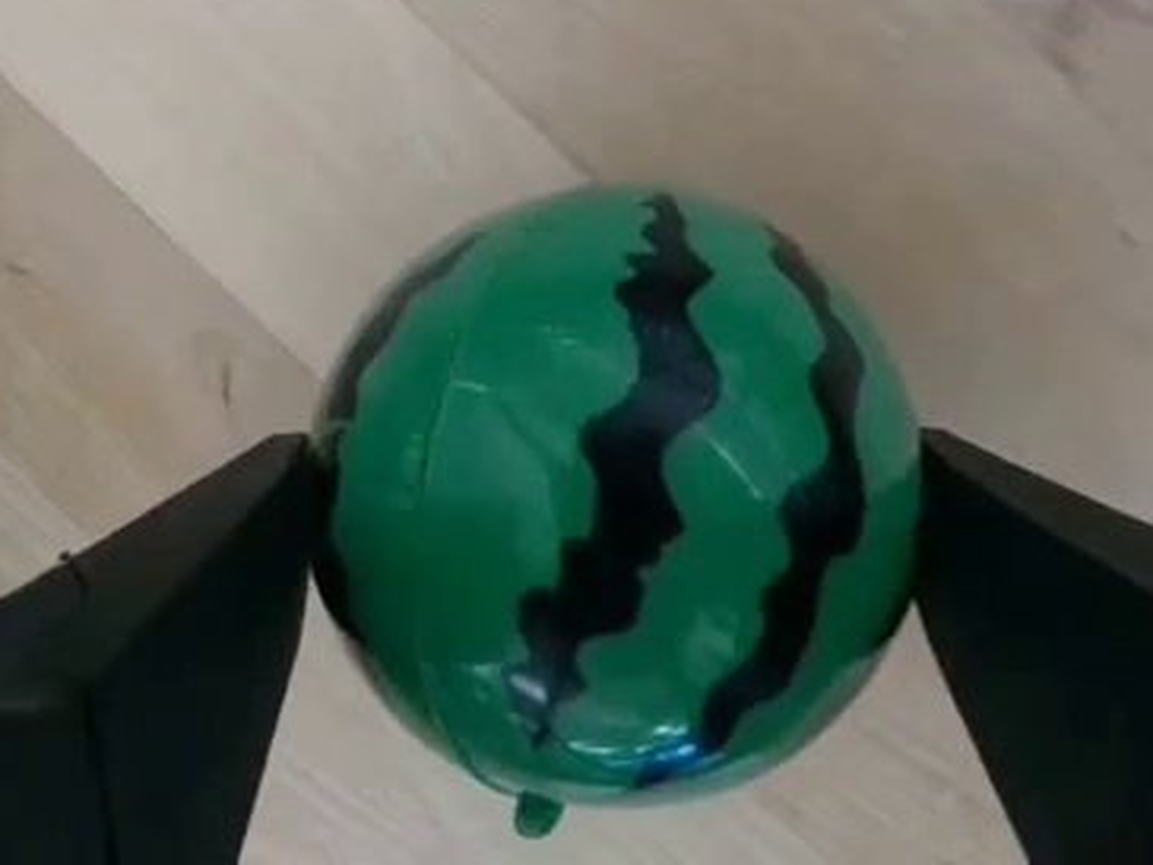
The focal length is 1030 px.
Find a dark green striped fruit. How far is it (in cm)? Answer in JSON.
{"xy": [616, 422], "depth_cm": 7.9}
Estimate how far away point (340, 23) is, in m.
0.129
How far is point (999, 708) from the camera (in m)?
0.085
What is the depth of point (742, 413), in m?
0.079
